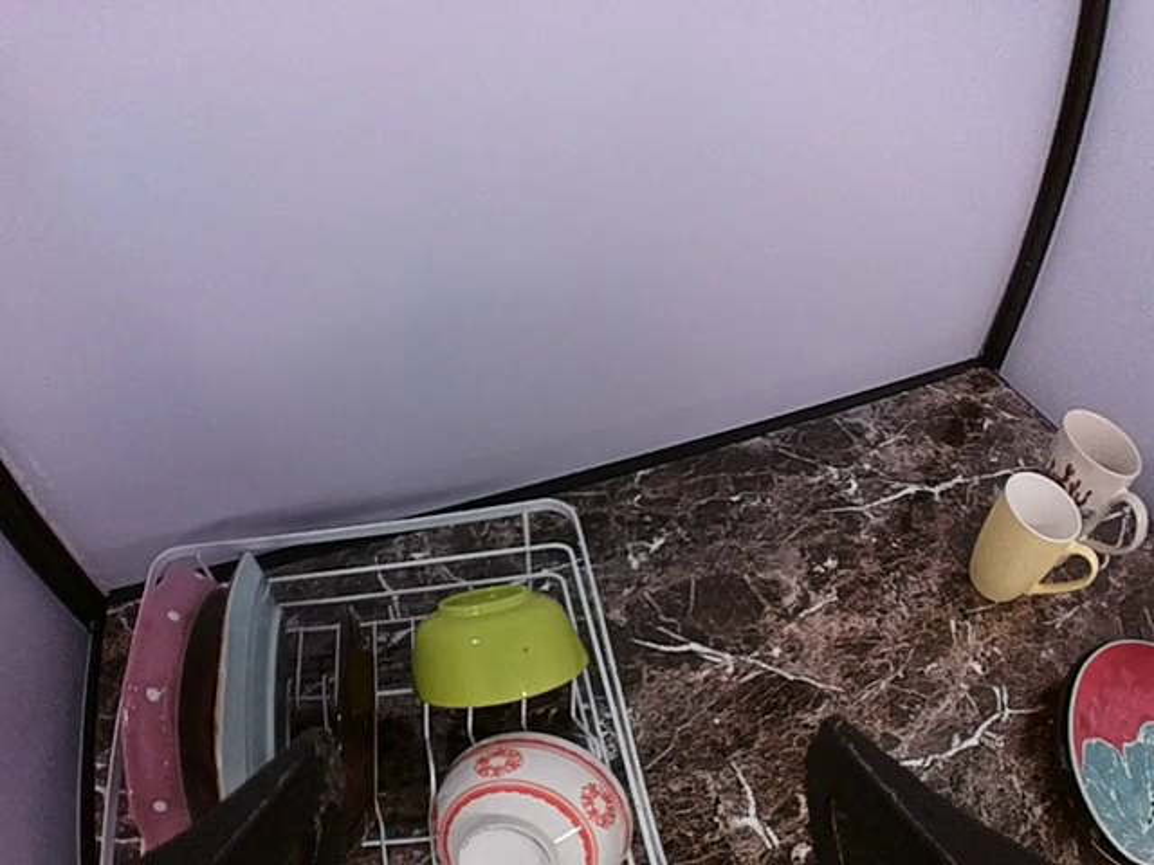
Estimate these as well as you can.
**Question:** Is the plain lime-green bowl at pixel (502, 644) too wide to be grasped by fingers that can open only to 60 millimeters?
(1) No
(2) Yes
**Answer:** (2)

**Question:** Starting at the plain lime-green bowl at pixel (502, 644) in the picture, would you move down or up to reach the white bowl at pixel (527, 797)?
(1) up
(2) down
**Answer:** (2)

